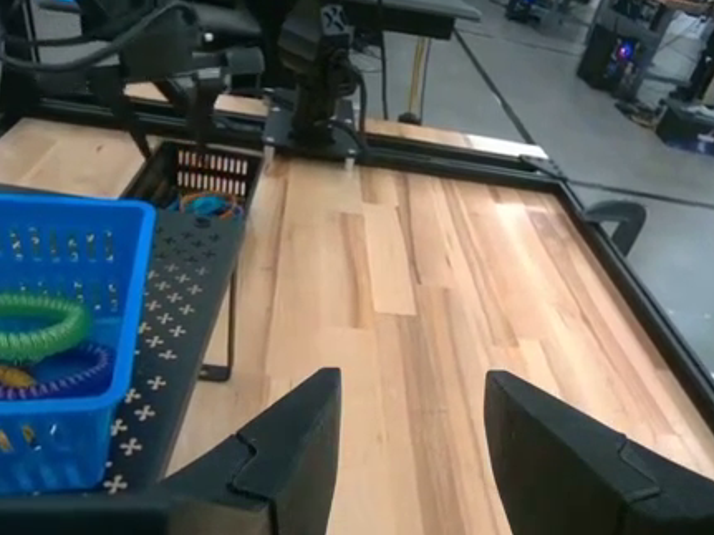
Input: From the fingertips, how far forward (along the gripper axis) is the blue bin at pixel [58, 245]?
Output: Around 4.9 in to go.
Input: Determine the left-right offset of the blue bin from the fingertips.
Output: For the blue bin: 5.7 in to the left.
